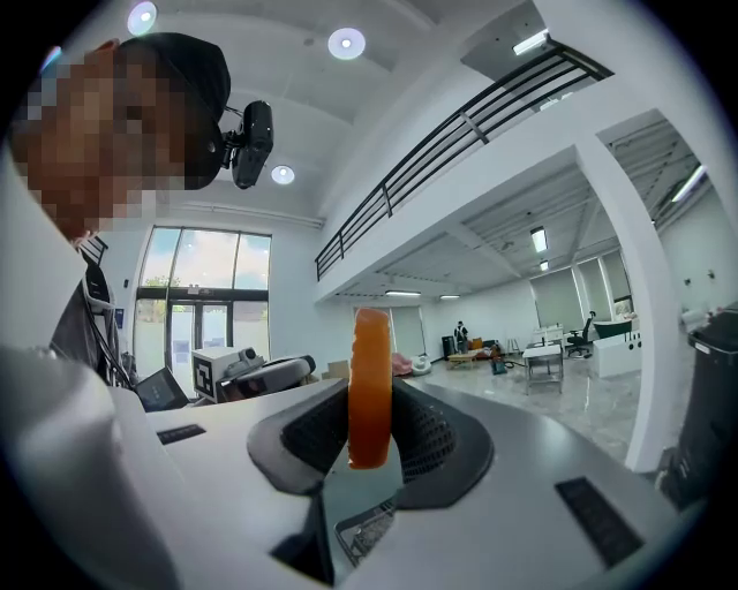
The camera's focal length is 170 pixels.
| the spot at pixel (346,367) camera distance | 4.714 meters. |
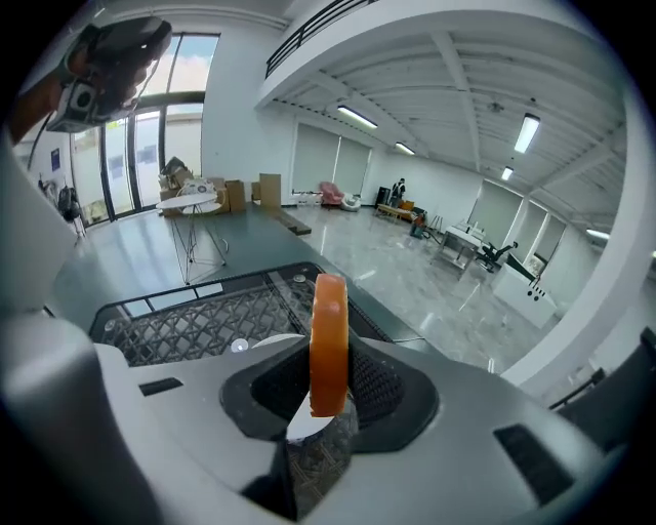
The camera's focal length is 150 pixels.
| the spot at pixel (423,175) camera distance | 5.123 meters. |
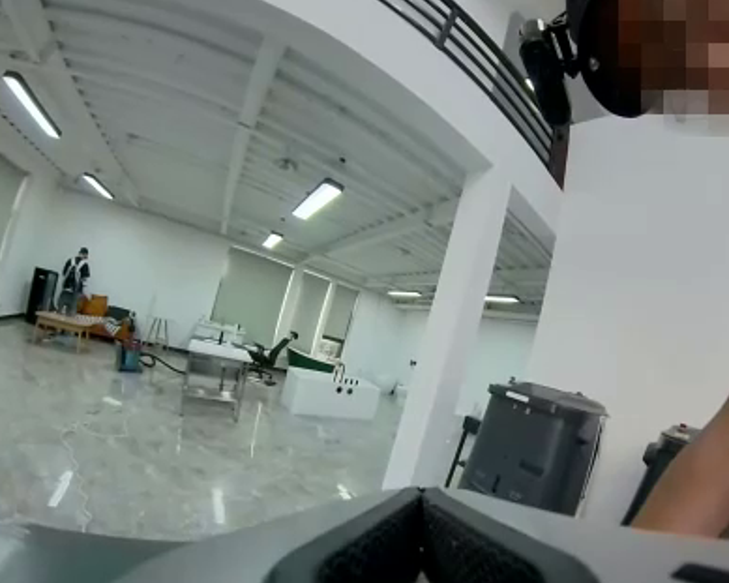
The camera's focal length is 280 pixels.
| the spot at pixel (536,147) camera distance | 2.314 meters. |
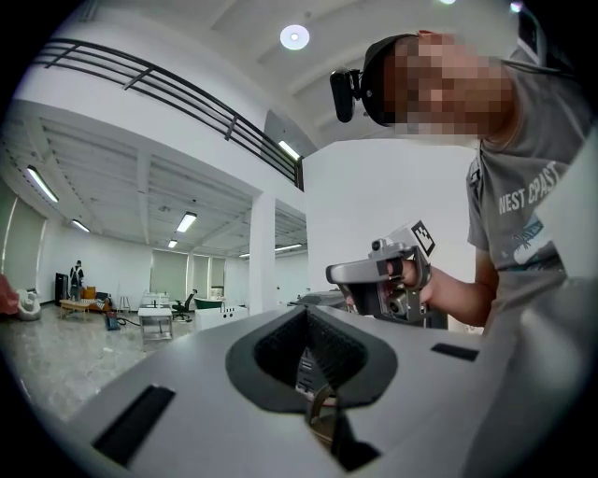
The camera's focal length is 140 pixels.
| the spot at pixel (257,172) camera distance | 1.716 meters. |
